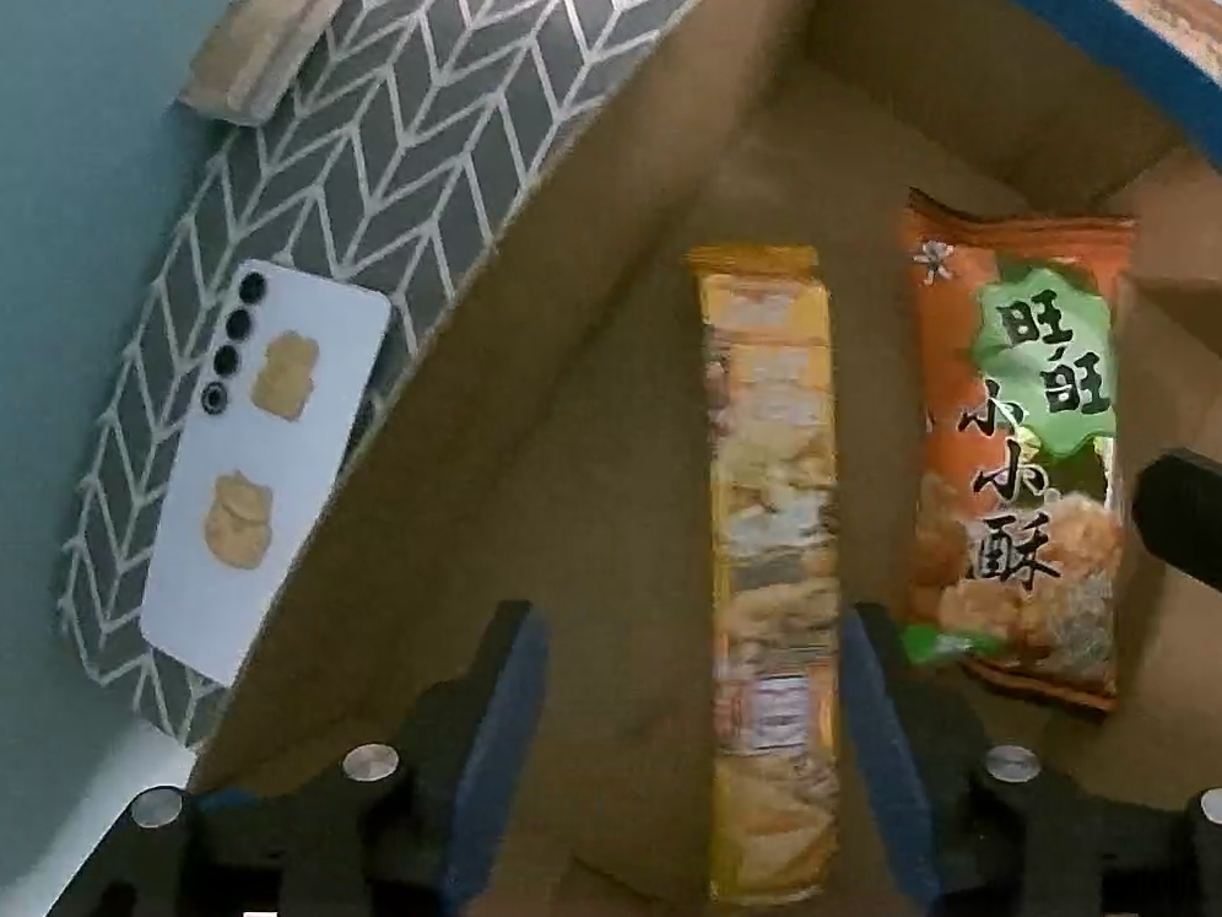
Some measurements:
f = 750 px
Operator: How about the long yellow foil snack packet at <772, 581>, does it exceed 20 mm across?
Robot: Yes.
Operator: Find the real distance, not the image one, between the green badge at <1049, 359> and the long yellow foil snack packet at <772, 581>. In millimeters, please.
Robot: 106 mm.
